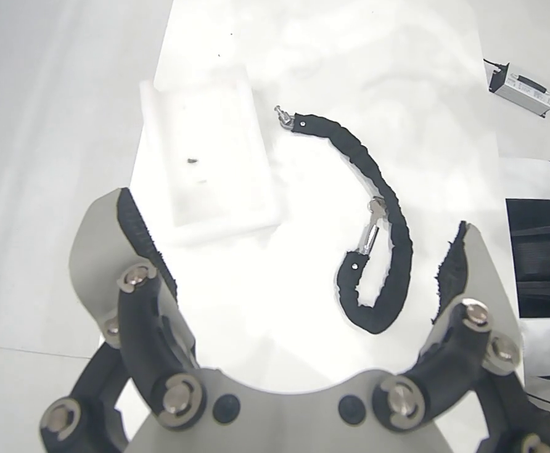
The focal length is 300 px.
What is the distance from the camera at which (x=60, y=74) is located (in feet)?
3.911

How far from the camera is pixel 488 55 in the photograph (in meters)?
1.272

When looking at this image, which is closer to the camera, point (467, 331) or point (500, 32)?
point (467, 331)

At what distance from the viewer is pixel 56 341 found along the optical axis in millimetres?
971

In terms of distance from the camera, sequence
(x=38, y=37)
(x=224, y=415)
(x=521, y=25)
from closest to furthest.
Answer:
(x=224, y=415) → (x=38, y=37) → (x=521, y=25)

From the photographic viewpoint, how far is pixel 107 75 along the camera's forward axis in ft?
3.917

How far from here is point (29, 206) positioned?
1069 mm

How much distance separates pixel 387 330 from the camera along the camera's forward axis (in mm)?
415

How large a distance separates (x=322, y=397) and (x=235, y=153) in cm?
41.7

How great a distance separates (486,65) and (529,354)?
1.292m

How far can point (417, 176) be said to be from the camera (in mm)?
462

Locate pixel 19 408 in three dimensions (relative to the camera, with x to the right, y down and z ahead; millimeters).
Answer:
(-787, 563, 923)

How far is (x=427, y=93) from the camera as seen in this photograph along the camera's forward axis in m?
0.492

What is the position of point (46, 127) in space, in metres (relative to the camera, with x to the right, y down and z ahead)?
(-0.897, -0.384, 1.140)

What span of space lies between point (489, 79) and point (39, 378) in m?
2.109

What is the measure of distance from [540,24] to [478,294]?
215.3 centimetres

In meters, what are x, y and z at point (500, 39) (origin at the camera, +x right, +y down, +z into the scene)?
(1.144, -0.945, 1.297)

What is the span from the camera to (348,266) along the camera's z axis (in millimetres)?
421

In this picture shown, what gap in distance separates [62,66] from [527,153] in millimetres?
2033

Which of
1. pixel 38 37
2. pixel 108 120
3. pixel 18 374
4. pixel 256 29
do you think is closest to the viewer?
pixel 256 29

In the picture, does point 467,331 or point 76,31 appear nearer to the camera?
point 467,331

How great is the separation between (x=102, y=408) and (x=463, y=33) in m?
0.744

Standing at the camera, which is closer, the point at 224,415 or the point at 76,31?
the point at 224,415
